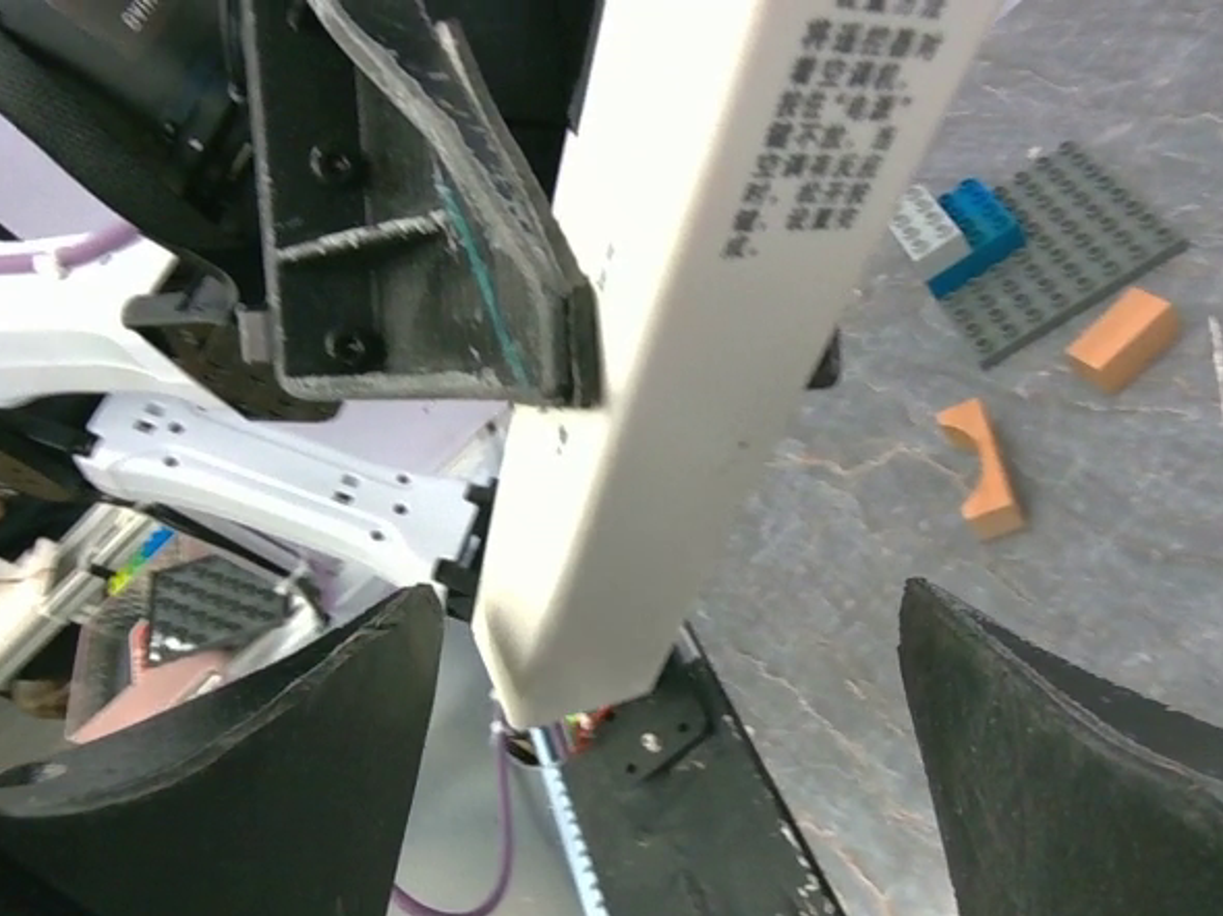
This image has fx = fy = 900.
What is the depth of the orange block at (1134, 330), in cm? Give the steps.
Actual size ≈ 5.5 cm
Edges: (1088, 377), (1164, 301)
Apparent size = √((1164 − 1088)² + (377 − 301)²) = 107 px
Distance = focal length × actual size / apparent size = 900 × 5.5 / 107 = 46.3 cm
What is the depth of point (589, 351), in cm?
10.0
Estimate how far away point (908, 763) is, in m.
0.441
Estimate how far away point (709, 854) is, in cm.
47.3
